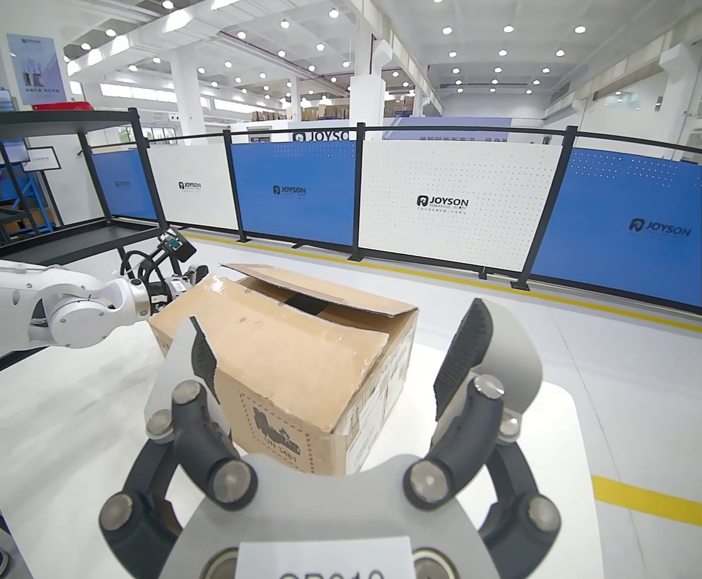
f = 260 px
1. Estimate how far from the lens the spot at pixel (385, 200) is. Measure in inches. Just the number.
94.4
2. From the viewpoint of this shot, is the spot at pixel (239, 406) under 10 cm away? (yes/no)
No
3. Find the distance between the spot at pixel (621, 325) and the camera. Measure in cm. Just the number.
174.0
